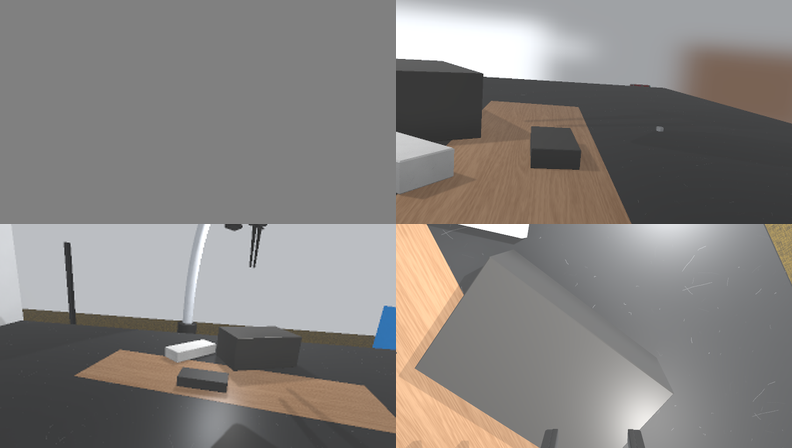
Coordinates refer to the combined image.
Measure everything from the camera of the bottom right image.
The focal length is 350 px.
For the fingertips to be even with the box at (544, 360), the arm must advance 18.2 cm.
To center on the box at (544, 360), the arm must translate left.
